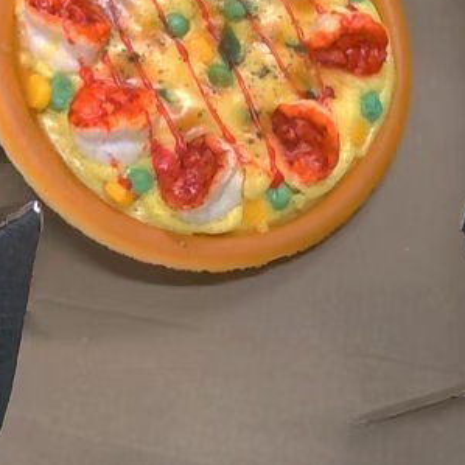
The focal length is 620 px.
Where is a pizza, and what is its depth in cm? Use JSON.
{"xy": [206, 69], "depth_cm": 22.9}
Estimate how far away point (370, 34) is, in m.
0.235
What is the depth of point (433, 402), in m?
0.205
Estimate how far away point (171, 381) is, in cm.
21.9
